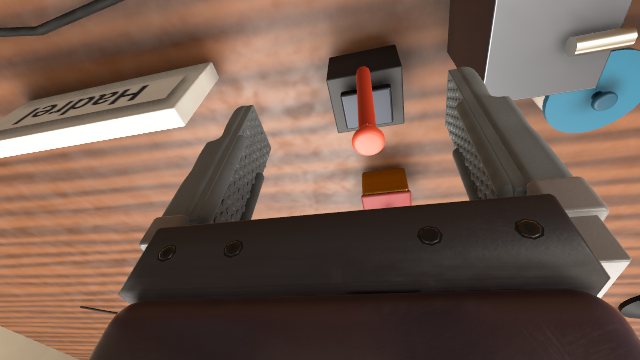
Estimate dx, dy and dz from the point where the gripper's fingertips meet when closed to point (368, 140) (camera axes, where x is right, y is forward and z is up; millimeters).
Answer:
(26, 100, 0)

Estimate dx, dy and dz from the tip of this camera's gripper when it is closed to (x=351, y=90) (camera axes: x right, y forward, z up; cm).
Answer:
(2.4, 21.1, 7.5)

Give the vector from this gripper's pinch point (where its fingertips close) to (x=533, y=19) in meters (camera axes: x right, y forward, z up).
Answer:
(0.158, 0.092, 0.096)

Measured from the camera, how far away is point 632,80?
34.4cm

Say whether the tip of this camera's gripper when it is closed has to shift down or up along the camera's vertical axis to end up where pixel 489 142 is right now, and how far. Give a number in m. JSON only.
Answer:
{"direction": "down", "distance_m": 0.022}

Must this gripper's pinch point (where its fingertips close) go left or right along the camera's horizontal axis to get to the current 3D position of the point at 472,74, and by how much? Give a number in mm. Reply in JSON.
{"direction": "right", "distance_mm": 48}

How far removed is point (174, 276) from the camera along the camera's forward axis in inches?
2.64

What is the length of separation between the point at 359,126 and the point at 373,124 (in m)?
0.01

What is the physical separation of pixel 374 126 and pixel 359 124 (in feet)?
0.04

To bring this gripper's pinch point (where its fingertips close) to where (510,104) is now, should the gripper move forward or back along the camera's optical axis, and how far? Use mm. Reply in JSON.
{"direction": "back", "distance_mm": 48}

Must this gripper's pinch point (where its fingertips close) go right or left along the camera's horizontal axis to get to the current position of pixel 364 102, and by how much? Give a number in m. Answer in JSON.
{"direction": "right", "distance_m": 0.029}

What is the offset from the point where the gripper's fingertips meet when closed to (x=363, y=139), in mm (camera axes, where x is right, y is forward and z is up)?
(22, 100, 1)

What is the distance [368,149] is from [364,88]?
3.41 inches

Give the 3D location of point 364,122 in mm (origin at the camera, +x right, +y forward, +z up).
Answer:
(39, 264, 51)

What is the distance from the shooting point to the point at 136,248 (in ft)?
2.62

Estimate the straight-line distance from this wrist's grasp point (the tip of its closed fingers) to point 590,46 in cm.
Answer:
22.9

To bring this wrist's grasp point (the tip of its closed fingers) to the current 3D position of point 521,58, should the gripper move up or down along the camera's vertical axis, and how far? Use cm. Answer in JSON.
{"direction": "up", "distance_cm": 7.4}

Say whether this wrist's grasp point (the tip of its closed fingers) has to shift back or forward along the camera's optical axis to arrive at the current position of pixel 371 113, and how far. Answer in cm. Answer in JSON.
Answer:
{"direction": "forward", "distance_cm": 12.6}

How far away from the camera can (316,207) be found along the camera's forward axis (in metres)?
0.63

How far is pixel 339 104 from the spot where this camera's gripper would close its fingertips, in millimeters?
244
